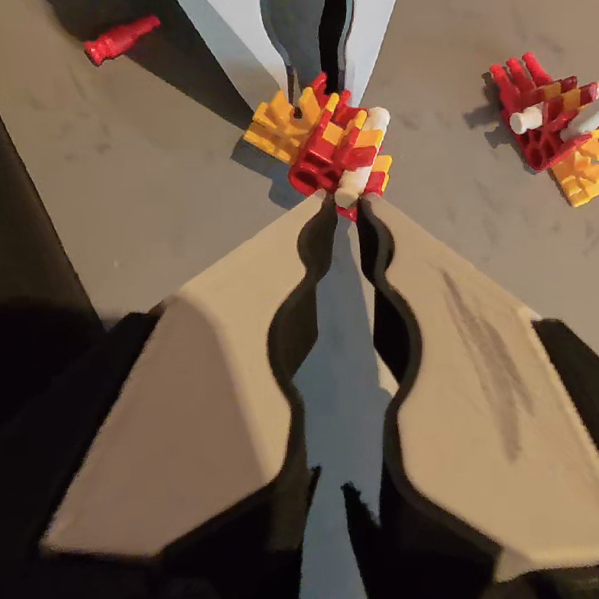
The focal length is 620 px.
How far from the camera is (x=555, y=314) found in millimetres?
176

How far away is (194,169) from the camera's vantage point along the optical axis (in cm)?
17.2

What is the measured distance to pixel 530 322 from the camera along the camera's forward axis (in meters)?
0.093

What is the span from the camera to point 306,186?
15.5cm

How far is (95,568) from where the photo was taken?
0.066m

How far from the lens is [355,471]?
0.161 meters

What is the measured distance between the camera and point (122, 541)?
0.068 m

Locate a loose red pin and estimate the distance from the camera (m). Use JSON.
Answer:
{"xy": [120, 40], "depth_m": 0.171}

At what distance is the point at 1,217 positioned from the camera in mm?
146
